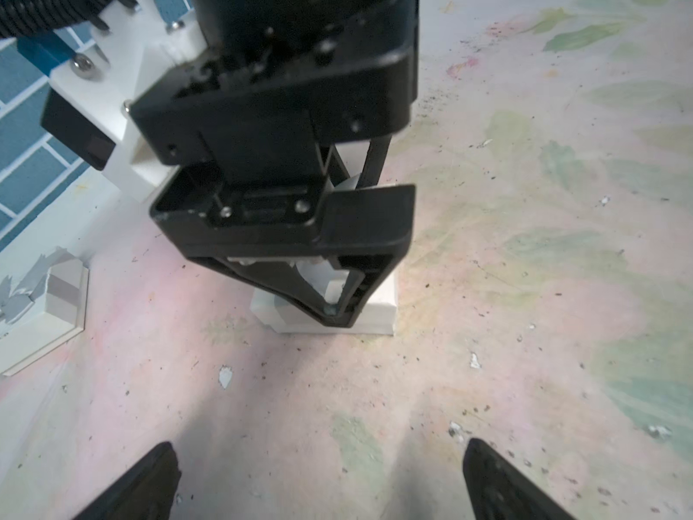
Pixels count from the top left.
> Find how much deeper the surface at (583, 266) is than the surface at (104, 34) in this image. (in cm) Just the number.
4.5
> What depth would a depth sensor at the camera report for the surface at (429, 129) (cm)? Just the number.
24.2
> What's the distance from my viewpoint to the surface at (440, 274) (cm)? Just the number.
17.1
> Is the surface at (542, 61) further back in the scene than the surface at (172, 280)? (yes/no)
yes
